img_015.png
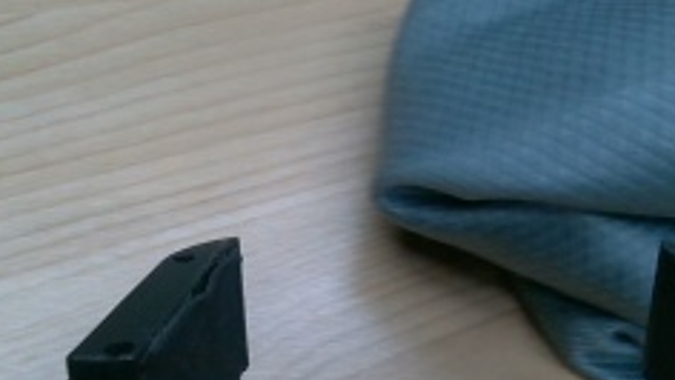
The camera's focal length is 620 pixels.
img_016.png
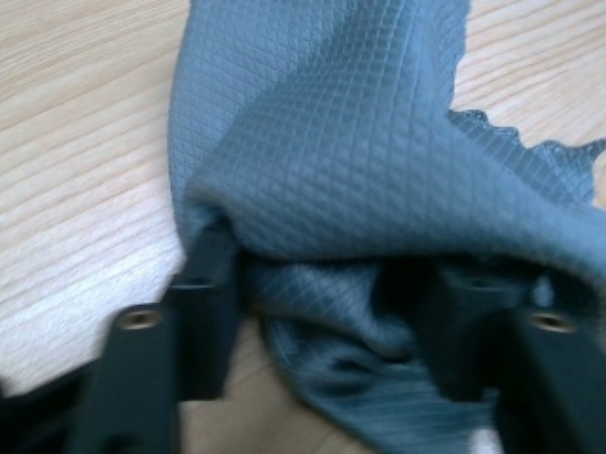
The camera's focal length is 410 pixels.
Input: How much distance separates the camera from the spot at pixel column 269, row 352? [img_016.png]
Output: 3.6 in
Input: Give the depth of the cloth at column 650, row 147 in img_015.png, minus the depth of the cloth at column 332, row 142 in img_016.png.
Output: 1.2 in
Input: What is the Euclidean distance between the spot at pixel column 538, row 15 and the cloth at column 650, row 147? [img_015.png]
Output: 1.7 in
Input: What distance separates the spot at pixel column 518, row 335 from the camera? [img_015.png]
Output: 4.9 in
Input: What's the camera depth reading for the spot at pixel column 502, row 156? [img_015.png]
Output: 4.7 in
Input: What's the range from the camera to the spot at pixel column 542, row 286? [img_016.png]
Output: 3.0 in
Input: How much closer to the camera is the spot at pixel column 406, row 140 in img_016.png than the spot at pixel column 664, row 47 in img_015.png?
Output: 1.7 in
